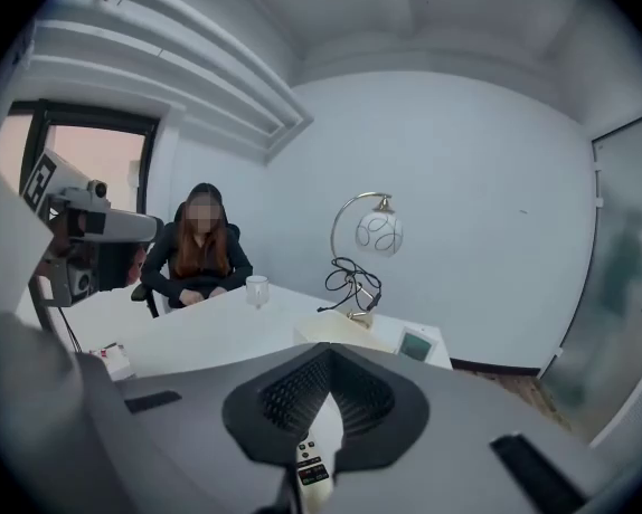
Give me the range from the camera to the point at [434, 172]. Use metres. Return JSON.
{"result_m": 1.01}
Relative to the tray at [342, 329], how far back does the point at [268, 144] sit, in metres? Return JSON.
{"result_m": 1.21}
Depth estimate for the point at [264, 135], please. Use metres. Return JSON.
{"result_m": 1.51}
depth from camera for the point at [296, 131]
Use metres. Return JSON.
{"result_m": 1.43}
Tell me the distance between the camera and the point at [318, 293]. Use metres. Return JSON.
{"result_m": 1.57}
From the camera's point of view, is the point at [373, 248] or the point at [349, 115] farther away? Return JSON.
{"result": "point at [349, 115]"}
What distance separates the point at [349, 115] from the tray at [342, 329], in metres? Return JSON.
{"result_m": 1.61}
